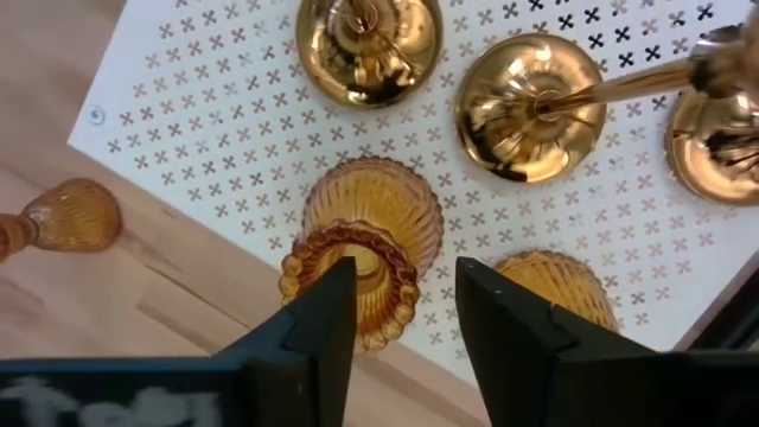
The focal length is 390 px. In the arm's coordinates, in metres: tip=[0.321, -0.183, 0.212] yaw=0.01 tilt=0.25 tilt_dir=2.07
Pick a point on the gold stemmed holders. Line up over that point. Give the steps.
Gold stemmed holders: pixel (530, 106)
Where the gripper would land: (415, 278)
Error right in the picture ≈ 0.046 m
Error up in the picture ≈ 0.055 m
Picture right, in the arm's axes = (cos(yaw), sin(yaw)) = (cos(0.01), sin(0.01)) = (1.000, 0.010)
Picture up, in the arm's axes = (-sin(yaw), cos(yaw)) = (-0.010, 1.000)
Move = error right × picture right + error up × picture up = 0.046 × (1.000, 0.010) + 0.055 × (-0.010, 1.000) = (0.045, 0.055) m
Target = tip + move = (0.321, -0.183) + (0.045, 0.055) = (0.366, -0.128) m
Distance to move = √(0.045² + 0.055²) = 0.071 m
Lined up before the move (within 0.02 m)? 0.071 ≥ 0.02, so no
